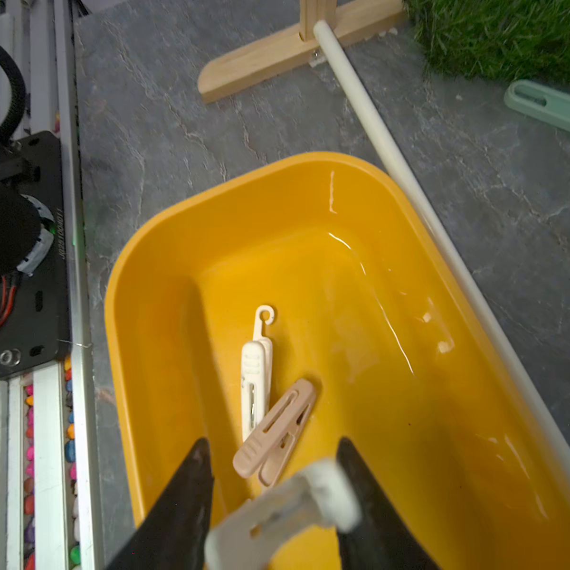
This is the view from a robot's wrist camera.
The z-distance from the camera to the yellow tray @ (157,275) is 19.3 centimeters.
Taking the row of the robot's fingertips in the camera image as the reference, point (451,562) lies below it.
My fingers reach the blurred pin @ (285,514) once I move 0.4 centimeters right, 0.5 centimeters down and 1.2 centimeters back.
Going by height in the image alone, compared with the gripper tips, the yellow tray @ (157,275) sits higher.
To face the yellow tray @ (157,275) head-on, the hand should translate 6.9 centimeters left and 0.3 centimeters up.
